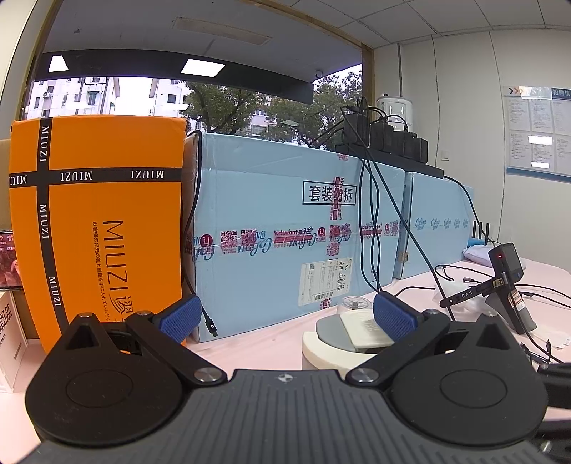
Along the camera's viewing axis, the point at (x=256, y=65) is 3362 mm out.
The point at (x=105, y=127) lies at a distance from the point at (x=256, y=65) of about 3962 mm.
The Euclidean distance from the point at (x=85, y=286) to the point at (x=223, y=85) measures 3972 mm.
